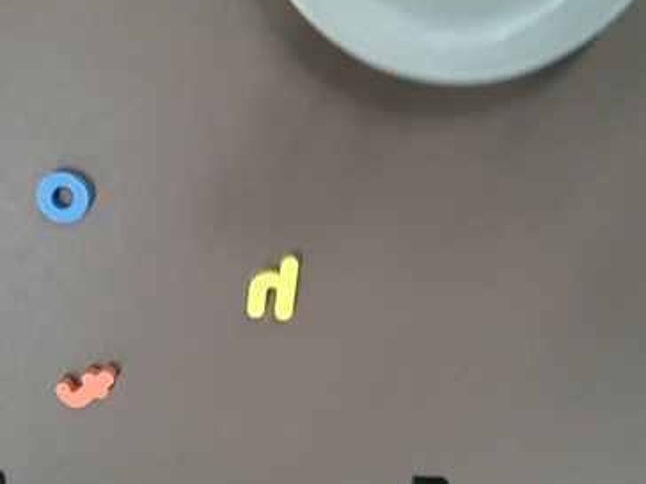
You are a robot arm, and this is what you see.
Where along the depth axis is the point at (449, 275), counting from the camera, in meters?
approx. 0.367 meters
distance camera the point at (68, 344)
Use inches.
approx. 13.8 inches
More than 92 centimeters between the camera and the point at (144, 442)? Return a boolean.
false
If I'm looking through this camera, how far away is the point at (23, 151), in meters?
approx. 0.322 meters
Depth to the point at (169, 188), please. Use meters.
approx. 0.336 meters
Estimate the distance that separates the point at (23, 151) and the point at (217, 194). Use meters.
approx. 0.096 meters
